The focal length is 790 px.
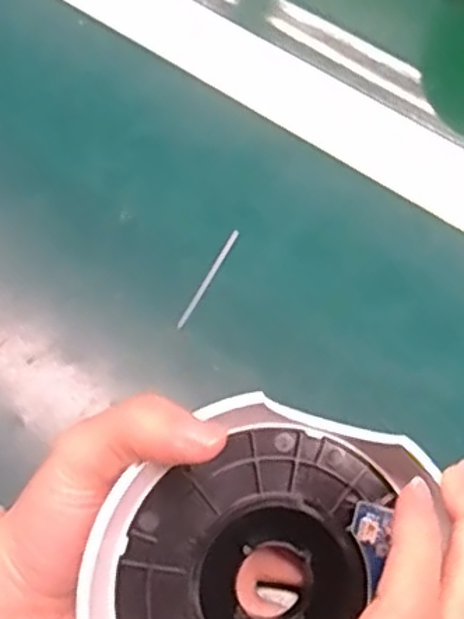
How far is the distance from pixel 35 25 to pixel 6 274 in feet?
0.462

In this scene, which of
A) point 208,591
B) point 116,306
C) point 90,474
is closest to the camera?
point 90,474

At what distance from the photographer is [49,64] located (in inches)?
15.35

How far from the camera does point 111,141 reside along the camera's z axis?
0.370m

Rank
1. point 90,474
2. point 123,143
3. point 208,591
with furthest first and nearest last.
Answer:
point 123,143
point 208,591
point 90,474

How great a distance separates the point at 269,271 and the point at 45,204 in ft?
0.341

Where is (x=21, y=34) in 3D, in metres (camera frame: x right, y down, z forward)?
(-0.104, -0.137, 0.400)

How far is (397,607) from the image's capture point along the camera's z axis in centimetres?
19.8

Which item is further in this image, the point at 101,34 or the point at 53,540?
the point at 101,34

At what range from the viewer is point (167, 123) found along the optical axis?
0.376m

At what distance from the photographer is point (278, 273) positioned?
13.40 inches

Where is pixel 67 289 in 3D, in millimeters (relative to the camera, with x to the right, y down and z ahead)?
(-69, -8, 338)

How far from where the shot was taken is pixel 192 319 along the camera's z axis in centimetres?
33.1

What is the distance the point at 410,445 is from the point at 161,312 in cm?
13.1

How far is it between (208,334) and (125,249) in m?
0.054

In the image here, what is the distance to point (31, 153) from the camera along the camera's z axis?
0.366 meters

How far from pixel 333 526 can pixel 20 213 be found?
0.644 feet

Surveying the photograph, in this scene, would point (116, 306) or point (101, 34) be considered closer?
point (116, 306)

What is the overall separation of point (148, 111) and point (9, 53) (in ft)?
0.253

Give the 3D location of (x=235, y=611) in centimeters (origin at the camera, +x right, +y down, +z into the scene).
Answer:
(0.1, 9.6, 25.1)

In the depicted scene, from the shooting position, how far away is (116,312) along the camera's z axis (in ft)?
1.092

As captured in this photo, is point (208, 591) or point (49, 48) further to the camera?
point (49, 48)

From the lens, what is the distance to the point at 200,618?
0.248 meters
